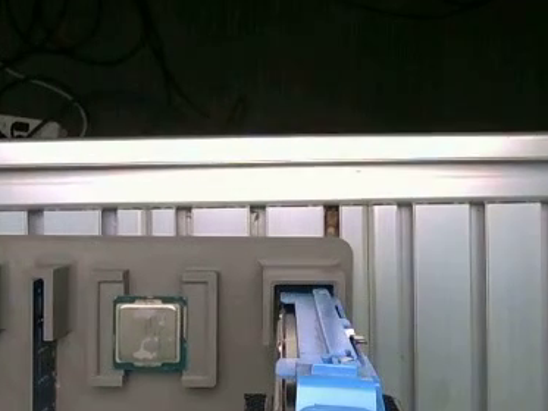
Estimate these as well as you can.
For this image, determine the depth of the spot at (202, 40). About 113.4 cm.
what depth is the disk at (321, 342) at About 18.4 cm.
Estimate how far from the lens the grey holder tray at (13, 254) is. About 30.7 cm.
The processor chip at (147, 336) is how far from the spot at (429, 323)? About 15.0 cm.
How far do you reckon the spot at (529, 300) is from the grey holder tray at (13, 254)? About 27.8 cm.
What is the true 3D distance from the spot at (291, 375) to the disk at (321, 342)? About 3.4 cm.
How far is the processor chip at (147, 336) from me, looking through this camera? About 29.5 cm.
Quick check: how far is the spot at (390, 361) from the spot at (55, 46)? About 104.5 cm.
